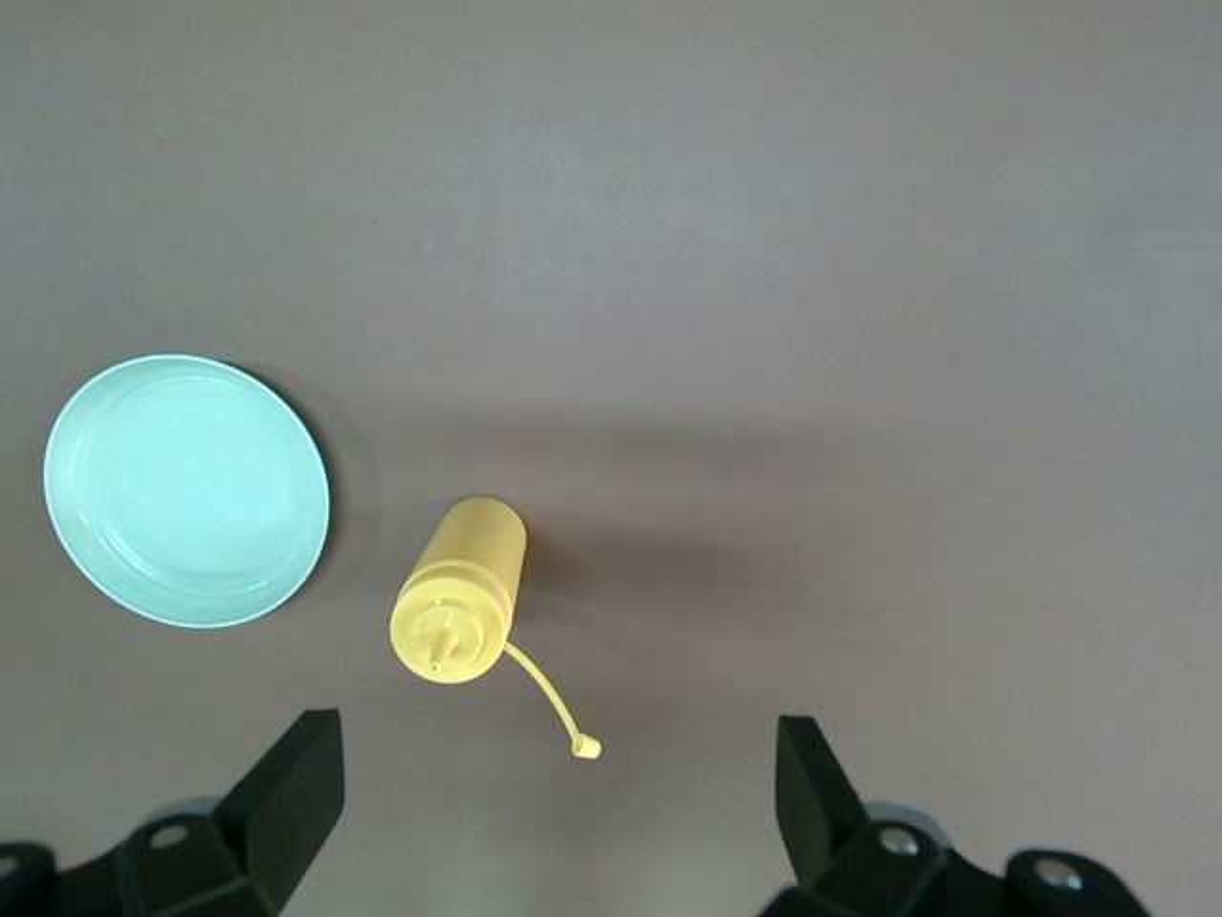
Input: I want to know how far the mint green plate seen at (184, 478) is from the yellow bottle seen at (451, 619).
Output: I'd say 11.3 inches.
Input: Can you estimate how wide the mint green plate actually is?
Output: Something like 7.8 inches.
